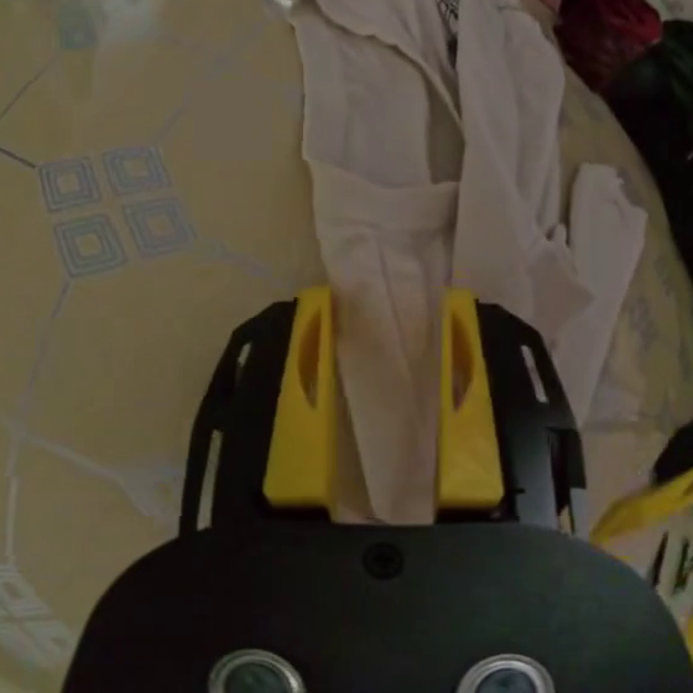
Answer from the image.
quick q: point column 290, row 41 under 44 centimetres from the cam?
Yes

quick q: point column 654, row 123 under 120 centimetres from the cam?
Yes

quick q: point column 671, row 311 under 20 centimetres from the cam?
No

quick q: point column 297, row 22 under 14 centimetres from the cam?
No

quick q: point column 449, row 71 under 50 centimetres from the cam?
Yes

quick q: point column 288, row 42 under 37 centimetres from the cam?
Yes

